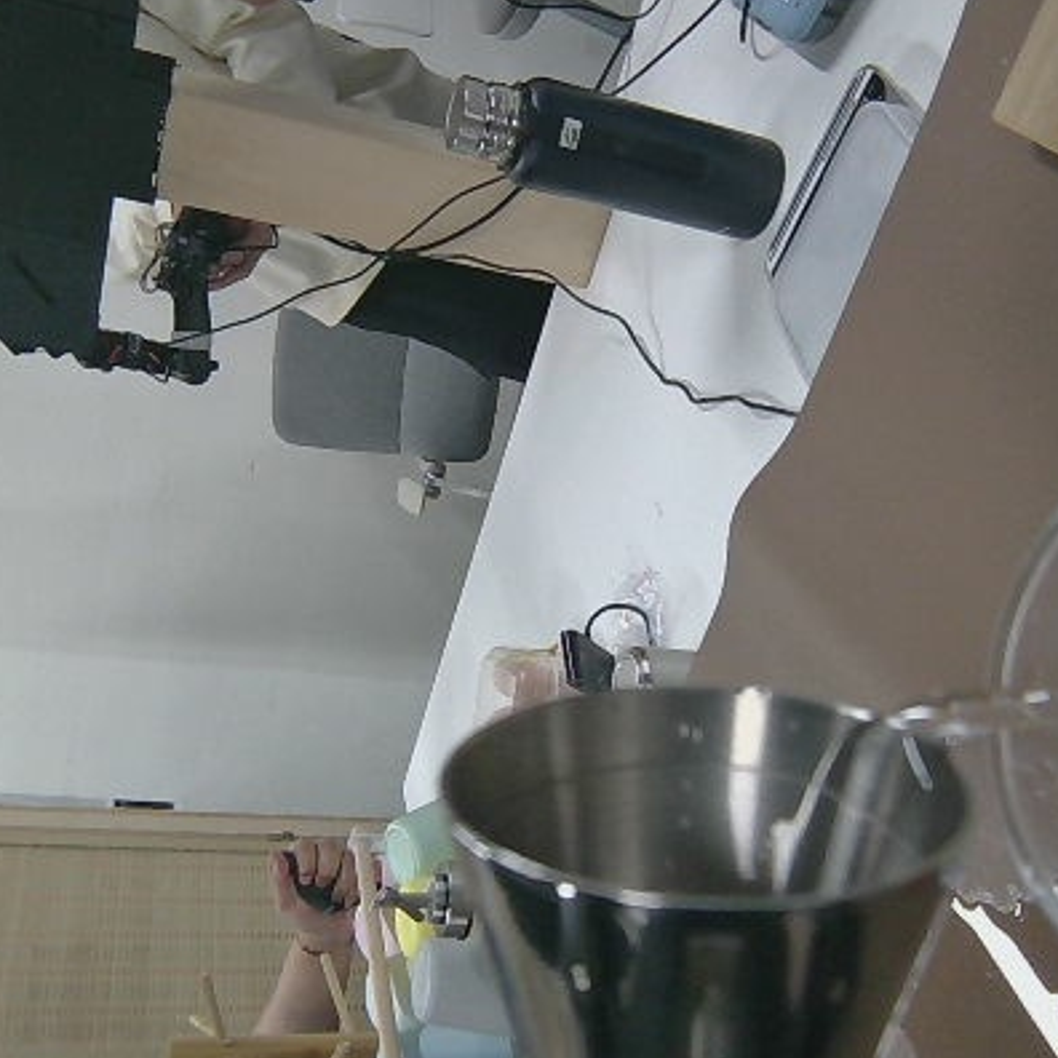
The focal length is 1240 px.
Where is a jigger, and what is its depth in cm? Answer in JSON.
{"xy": [642, 949], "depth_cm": 17.2}
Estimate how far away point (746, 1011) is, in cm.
17.3
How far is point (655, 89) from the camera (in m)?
1.08
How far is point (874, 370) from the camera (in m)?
0.54
